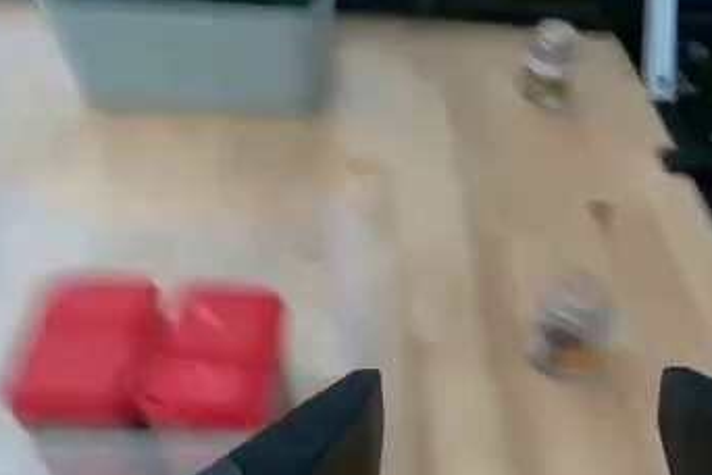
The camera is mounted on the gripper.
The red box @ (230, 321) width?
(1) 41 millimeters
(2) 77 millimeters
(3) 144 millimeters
1

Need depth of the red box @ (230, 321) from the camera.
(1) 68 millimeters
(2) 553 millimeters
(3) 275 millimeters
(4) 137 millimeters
3

